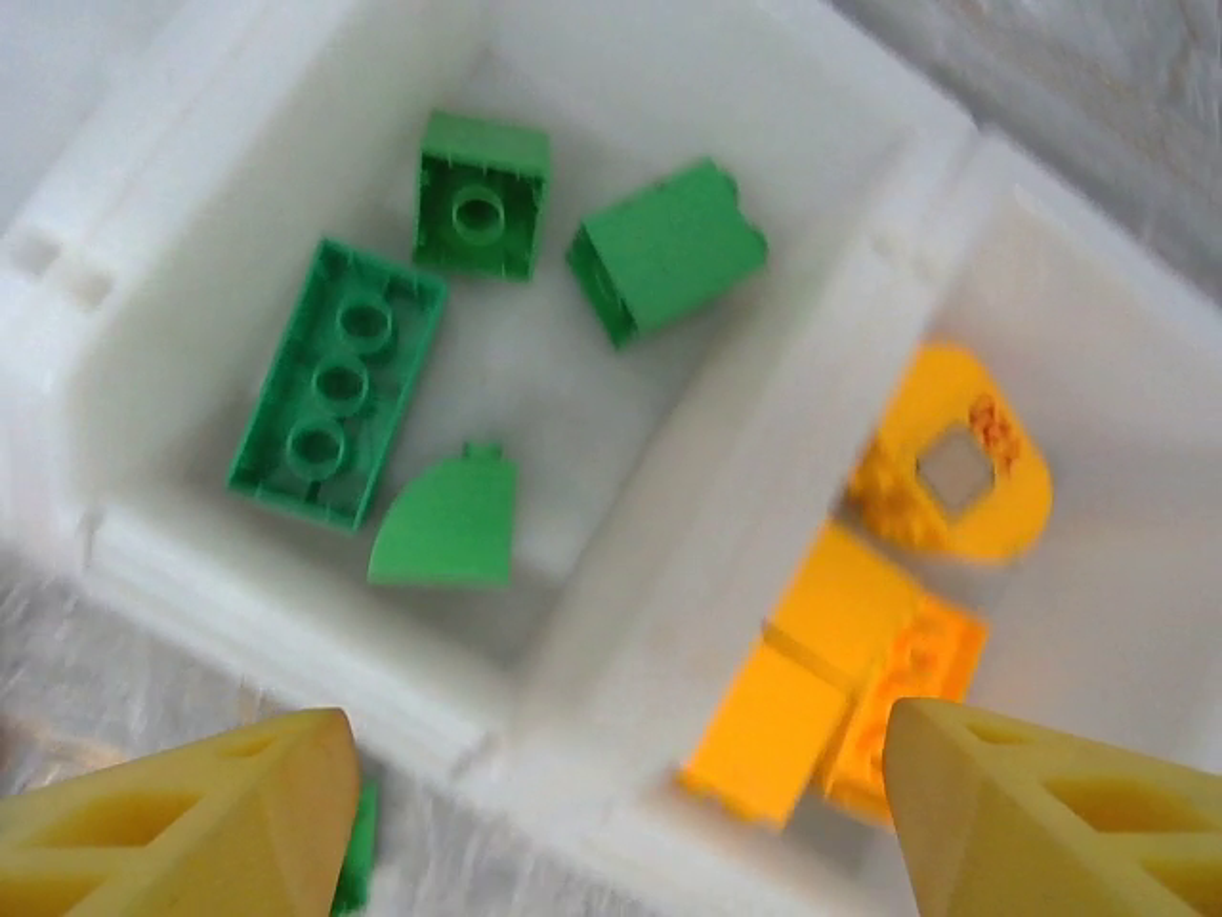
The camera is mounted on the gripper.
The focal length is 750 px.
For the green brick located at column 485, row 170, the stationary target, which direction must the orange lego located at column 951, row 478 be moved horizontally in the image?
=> left
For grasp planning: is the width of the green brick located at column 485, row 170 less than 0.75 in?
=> no
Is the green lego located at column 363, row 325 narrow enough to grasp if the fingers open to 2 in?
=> yes
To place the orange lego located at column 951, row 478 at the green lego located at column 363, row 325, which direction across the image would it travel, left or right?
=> left
